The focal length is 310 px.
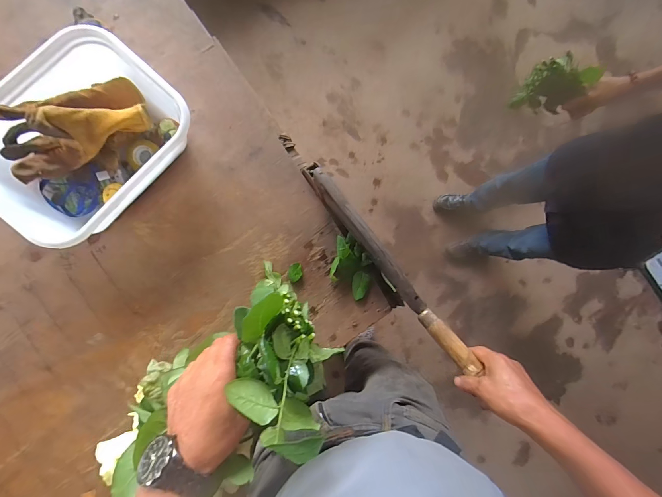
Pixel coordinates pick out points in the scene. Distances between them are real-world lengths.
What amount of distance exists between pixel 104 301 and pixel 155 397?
0.865 feet

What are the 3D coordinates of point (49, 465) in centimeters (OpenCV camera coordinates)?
(-45.0, 34.7, 50.2)

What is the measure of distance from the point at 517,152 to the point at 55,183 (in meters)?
1.55

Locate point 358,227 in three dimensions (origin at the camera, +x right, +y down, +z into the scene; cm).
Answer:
(4.6, -3.5, 53.1)

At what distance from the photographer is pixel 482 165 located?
136.8 cm

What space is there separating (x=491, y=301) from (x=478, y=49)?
42.03 inches

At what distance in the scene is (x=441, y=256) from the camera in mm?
1321

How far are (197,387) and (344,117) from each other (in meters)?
1.24

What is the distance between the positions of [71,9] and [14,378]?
0.64m

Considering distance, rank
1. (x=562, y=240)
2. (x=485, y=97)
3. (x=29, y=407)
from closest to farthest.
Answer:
(x=29, y=407) → (x=562, y=240) → (x=485, y=97)

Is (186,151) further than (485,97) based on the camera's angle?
No

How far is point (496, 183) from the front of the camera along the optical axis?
3.574 ft

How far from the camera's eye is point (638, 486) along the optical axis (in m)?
0.31

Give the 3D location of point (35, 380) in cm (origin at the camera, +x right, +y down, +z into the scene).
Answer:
(-48.6, 21.7, 51.6)

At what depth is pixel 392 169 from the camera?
132.1 cm

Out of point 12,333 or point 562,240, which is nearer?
point 12,333

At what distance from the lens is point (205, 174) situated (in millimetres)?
567

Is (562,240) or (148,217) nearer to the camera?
(148,217)

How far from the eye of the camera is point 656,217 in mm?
545

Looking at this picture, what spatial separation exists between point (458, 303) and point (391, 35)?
1.20 meters

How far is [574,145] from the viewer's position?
76.2 centimetres

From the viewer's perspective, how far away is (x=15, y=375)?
0.51 metres

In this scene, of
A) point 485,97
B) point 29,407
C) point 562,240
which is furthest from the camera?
point 485,97
